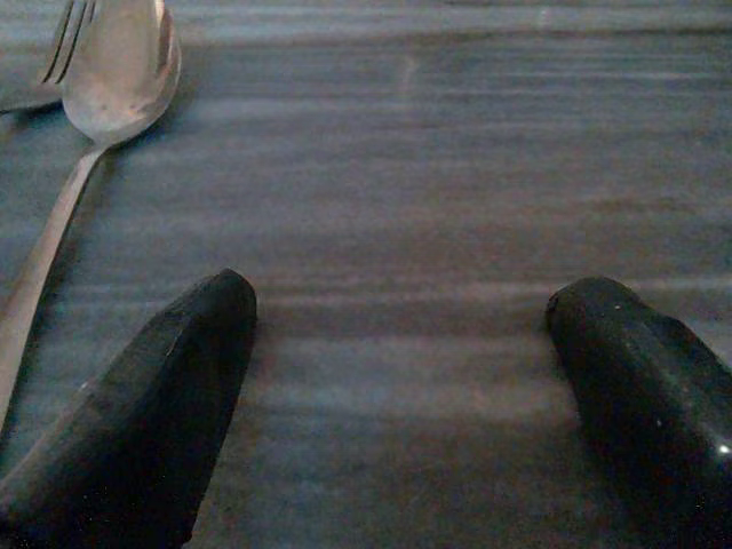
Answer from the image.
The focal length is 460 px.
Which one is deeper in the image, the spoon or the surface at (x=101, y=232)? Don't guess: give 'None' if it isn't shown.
spoon

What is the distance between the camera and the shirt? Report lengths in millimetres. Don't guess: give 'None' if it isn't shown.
None

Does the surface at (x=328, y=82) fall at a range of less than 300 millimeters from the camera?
yes

